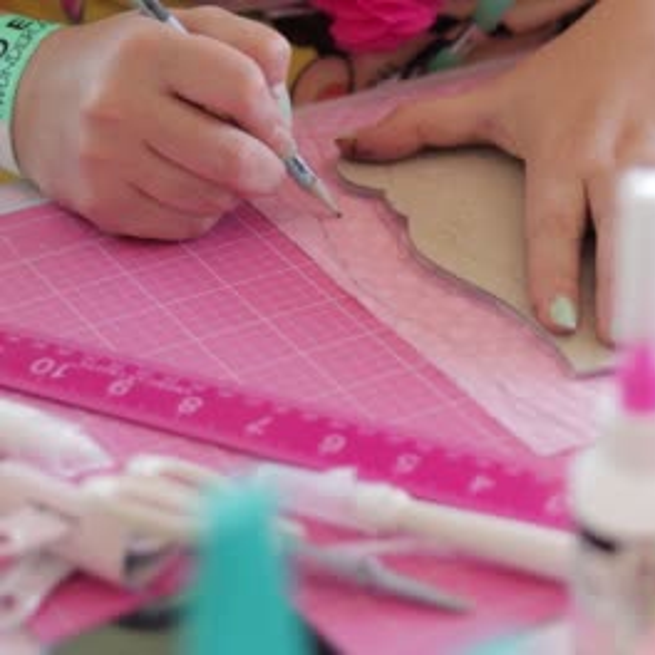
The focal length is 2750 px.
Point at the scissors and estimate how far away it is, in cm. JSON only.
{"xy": [174, 519], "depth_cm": 84.2}
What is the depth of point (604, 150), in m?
1.047
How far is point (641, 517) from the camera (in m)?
0.740
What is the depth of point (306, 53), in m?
1.168
